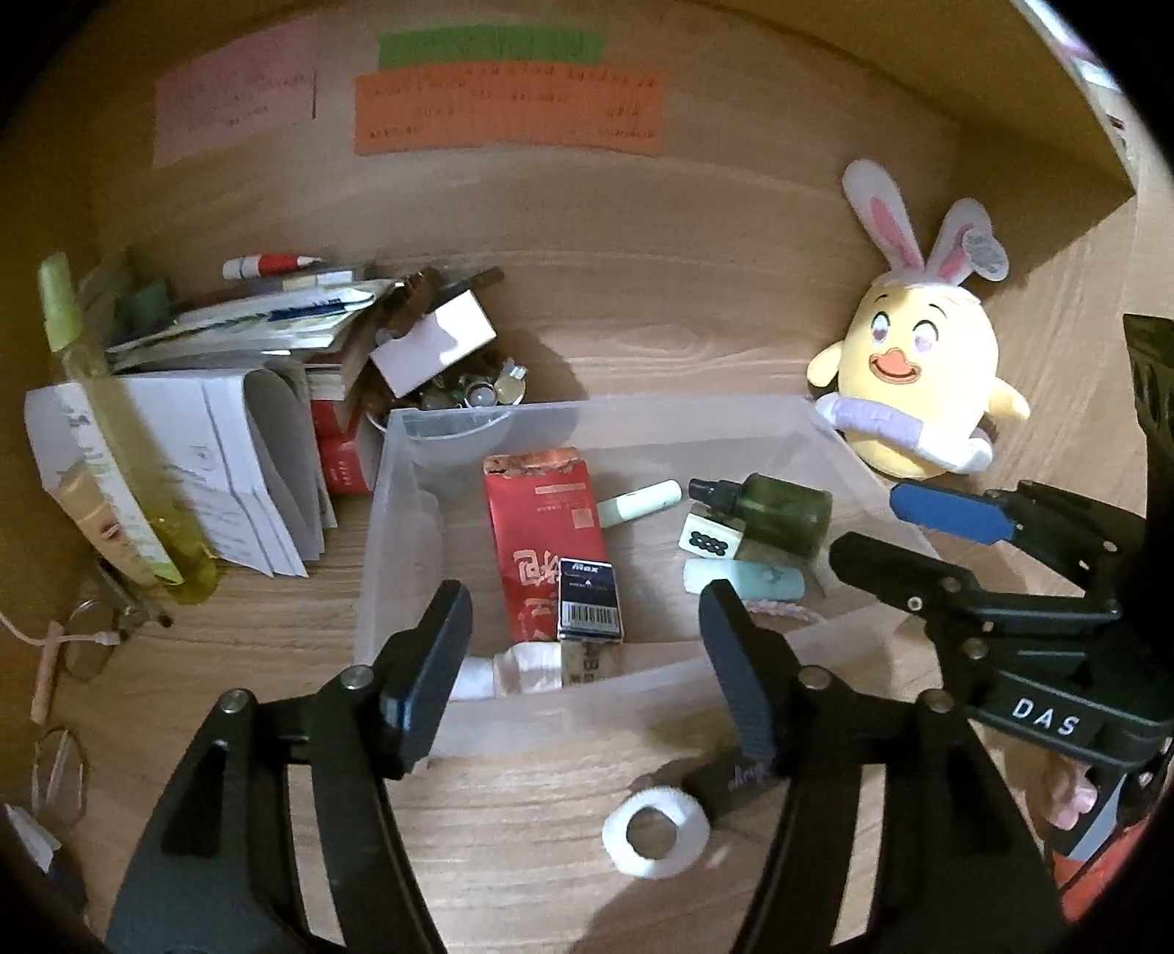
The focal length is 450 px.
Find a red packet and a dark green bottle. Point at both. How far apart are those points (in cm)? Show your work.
Red packet: at (544, 518), depth ≈ 22.7 cm
Dark green bottle: at (784, 514), depth ≈ 23.7 cm
Gap across the image ≈ 13.3 cm
Depth gap = 23.7 - 22.7 = 1.0 cm
Total distance = √(gap across the image² + depth gap²) = √(13.3² + 1.0²) = 13.3 cm
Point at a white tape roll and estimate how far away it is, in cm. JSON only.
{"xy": [682, 809], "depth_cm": 13.5}
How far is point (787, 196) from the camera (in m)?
0.289
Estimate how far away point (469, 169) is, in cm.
24.5
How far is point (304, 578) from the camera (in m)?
0.226
